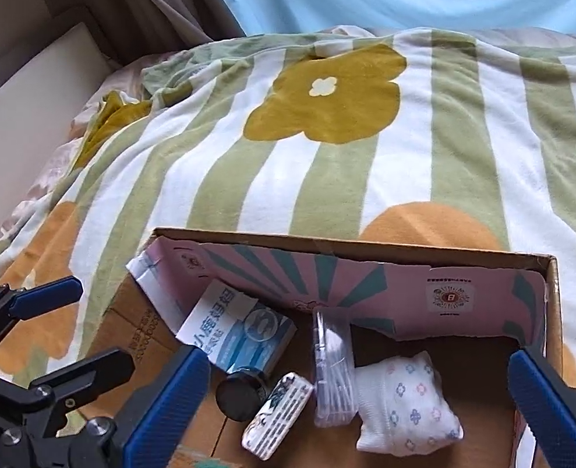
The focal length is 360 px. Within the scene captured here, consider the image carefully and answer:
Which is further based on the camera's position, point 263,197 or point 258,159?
point 258,159

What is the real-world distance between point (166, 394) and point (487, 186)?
1.097 feet

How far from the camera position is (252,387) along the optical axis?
239 millimetres

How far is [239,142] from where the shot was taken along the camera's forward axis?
510mm

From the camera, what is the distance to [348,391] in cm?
21.2

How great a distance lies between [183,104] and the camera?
611 mm

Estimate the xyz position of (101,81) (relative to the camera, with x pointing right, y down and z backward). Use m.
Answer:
(-0.546, -0.425, -0.849)

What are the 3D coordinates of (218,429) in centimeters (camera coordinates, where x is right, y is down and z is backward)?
(-6.6, 16.2, -26.7)

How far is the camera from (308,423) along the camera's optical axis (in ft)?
0.798

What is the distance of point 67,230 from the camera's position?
0.474m

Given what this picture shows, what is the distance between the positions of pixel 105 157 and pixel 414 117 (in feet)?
1.588

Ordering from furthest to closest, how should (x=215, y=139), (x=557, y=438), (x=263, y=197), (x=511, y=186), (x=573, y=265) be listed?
1. (x=215, y=139)
2. (x=263, y=197)
3. (x=511, y=186)
4. (x=573, y=265)
5. (x=557, y=438)

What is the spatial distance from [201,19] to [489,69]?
799mm

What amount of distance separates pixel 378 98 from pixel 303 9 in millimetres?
605

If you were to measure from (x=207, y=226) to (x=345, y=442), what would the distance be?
0.895 feet

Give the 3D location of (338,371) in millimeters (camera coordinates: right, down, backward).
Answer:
(30, 88, -216)

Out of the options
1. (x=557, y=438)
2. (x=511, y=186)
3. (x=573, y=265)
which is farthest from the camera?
(x=511, y=186)

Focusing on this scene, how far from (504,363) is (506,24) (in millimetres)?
868

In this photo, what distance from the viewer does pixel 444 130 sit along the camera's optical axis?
0.383m

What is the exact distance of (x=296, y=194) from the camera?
1.256 feet

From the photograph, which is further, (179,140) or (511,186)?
(179,140)

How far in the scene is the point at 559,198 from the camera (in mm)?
284

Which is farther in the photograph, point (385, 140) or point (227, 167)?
point (227, 167)
